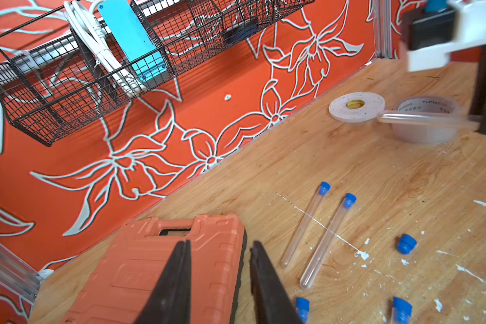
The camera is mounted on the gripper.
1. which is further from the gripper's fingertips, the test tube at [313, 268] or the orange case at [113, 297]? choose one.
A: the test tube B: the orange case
B
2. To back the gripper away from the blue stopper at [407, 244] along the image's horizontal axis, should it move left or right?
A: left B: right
A
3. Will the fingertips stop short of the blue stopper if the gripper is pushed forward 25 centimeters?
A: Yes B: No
B
